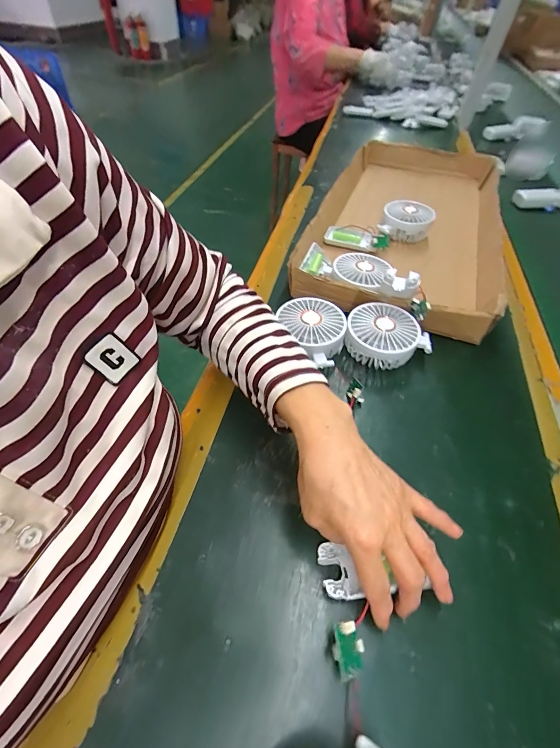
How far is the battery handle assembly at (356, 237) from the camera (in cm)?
57.5
